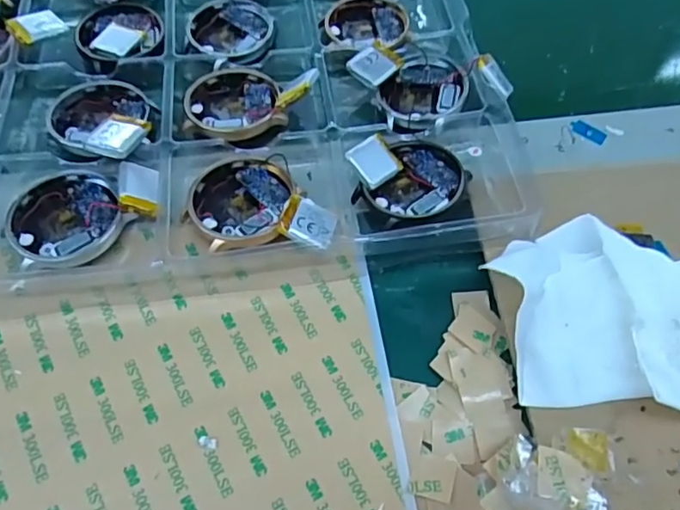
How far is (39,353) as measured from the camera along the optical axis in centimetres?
21.4

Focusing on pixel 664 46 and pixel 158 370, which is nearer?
pixel 158 370

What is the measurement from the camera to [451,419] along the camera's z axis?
0.680 feet

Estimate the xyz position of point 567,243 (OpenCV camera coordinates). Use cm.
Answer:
(9.1, -0.4, 22.4)

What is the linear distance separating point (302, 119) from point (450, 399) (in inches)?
6.24

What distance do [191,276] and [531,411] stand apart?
14.1 centimetres

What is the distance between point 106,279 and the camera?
0.231 meters

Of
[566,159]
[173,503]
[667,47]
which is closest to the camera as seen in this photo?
[173,503]

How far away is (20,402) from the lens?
8.11 inches

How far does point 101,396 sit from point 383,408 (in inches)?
4.05

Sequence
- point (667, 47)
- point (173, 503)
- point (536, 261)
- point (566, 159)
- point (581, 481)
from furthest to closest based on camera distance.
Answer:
point (667, 47)
point (566, 159)
point (536, 261)
point (173, 503)
point (581, 481)

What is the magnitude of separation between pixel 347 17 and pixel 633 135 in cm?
16.4

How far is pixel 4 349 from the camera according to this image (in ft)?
0.702

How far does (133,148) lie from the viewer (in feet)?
0.790

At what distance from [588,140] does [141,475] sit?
0.245 meters

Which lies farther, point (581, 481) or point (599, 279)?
point (599, 279)

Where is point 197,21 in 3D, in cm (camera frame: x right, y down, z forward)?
(-7.5, -12.3, 30.8)

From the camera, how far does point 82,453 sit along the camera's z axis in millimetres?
199

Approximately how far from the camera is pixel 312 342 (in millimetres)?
220

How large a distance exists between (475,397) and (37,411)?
0.158 m

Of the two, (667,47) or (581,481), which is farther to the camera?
(667,47)

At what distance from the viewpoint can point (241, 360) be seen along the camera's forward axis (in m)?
0.216

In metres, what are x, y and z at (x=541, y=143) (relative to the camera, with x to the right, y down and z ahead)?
(0.098, -0.054, 0.275)
